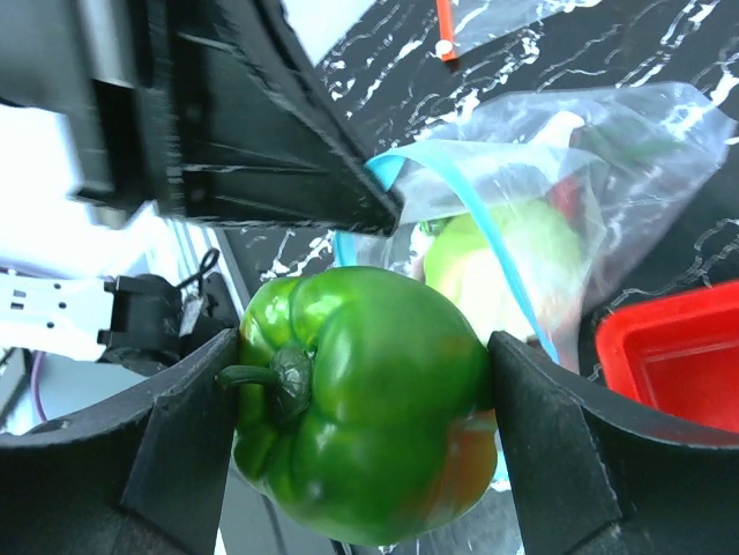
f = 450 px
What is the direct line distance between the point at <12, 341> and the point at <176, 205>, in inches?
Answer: Approximately 12.2 in
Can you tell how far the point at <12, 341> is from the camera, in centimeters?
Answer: Approximately 35.7 cm
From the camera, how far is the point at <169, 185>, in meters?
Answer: Approximately 0.149 m
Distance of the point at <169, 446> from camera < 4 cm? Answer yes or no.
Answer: No
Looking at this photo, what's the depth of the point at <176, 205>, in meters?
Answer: Approximately 0.154 m
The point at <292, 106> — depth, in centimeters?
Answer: Approximately 13.6 cm
